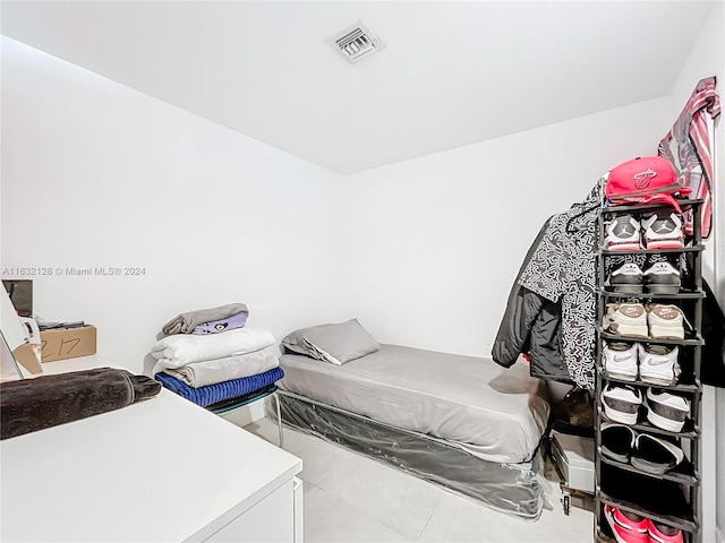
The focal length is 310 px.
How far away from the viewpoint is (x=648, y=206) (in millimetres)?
1230

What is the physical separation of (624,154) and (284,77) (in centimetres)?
225

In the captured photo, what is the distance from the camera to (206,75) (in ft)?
5.65

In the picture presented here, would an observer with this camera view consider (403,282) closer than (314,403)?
No

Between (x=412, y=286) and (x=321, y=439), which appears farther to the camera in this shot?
(x=412, y=286)

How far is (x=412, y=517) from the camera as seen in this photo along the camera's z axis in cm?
152

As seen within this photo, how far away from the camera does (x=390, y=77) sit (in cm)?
175

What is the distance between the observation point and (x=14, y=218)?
1459 mm

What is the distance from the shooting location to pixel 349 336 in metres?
2.65

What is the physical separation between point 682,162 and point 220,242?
109 inches

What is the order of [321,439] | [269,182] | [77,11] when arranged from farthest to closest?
1. [269,182]
2. [321,439]
3. [77,11]

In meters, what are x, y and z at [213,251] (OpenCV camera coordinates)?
(-1.08, -0.14, 2.23)

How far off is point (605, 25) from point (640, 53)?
0.37m

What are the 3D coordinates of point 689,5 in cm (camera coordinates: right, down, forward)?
(136, -111, 129)

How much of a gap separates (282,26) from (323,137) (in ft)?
3.59

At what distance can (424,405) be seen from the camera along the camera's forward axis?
1.80m

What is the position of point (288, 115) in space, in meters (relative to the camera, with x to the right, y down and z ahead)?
(-0.52, -1.09, 2.16)

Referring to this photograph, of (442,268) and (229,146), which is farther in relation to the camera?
(442,268)

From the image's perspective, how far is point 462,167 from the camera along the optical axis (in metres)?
2.68

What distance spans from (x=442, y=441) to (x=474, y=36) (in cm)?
209

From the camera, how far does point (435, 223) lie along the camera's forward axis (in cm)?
283

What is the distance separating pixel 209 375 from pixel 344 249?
204 cm

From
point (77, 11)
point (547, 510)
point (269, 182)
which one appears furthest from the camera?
point (269, 182)
